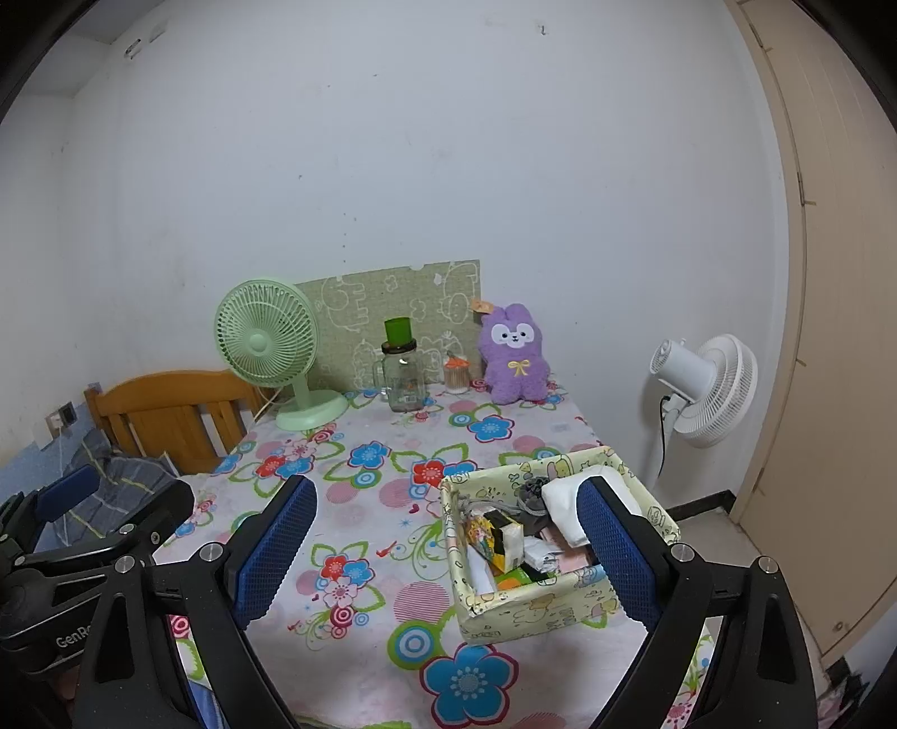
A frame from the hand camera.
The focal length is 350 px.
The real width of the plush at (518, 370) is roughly 5 inches.
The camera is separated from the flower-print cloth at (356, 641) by 10 inches.
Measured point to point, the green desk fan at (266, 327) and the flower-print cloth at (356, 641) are 20 inches apart.
